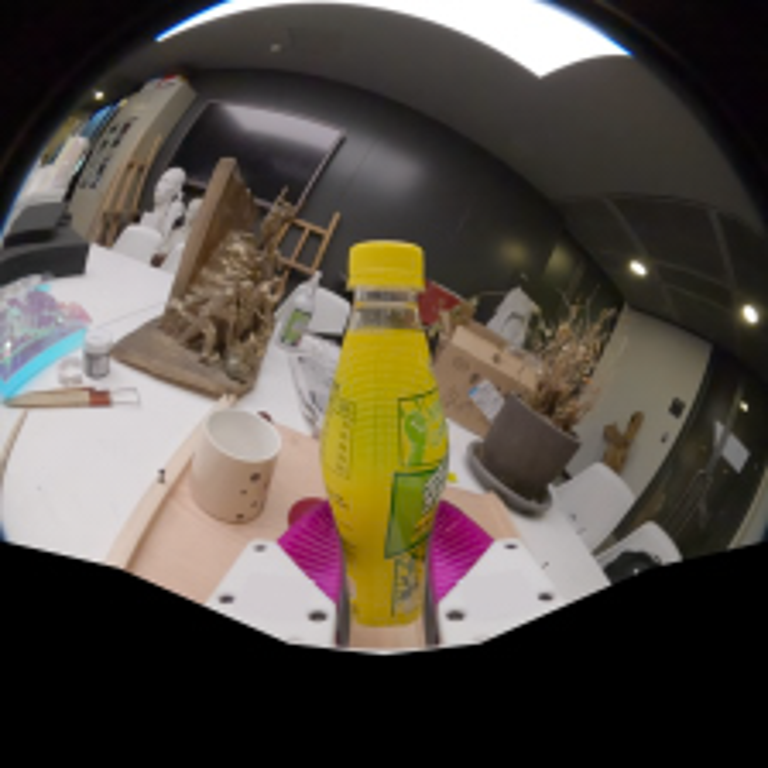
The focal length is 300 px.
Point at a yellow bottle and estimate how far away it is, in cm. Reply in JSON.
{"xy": [385, 437], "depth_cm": 9.9}
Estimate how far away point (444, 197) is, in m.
2.210
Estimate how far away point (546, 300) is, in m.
2.738
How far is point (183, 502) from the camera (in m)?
0.247
